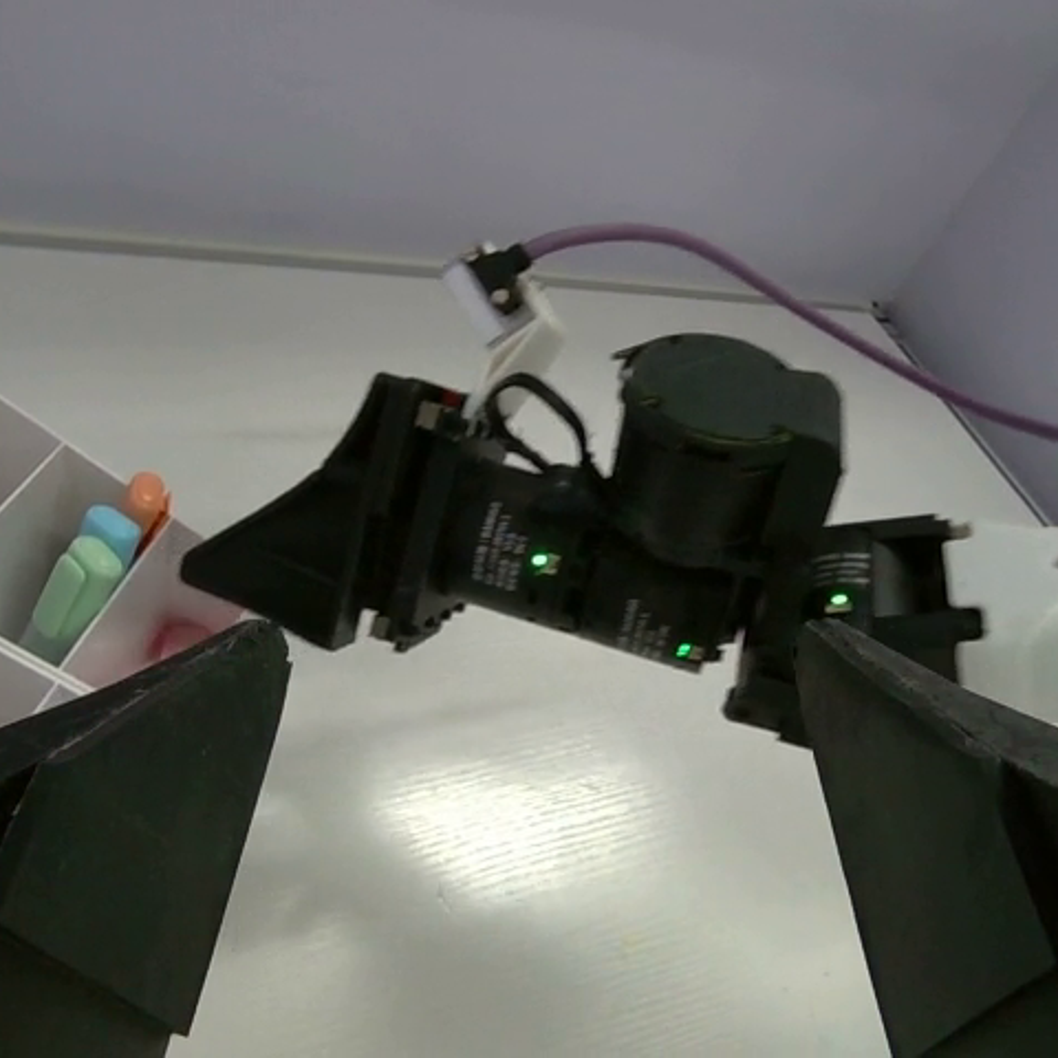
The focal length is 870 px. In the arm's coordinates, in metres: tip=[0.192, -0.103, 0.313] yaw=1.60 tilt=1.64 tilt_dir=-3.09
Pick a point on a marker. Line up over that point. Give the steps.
Marker: at (84, 578)
Spot straight below the gripper: (326, 1051)
Offset right in the picture ≈ -0.132 m
Offset up in the picture ≈ 0.132 m
Picture right, in the arm's axes = (cos(yaw), sin(yaw)) = (cos(1.60), sin(1.60)) = (-0.029, 1.000)
Picture up, in the arm's axes = (-sin(yaw), cos(yaw)) = (-1.000, -0.029)
Move = offset right × picture right + offset up × picture up = -0.132 × (-0.029, 1.000) + 0.132 × (-1.000, -0.029) = (-0.128, -0.136) m
New position = tip + move = (0.192, -0.103) + (-0.128, -0.136) = (0.064, -0.239) m
Distance to move = √((-0.128)² + (-0.136)²) = 0.187 m
Lined up before the move (within 0.02 m)? 0.187 ≥ 0.02, so no
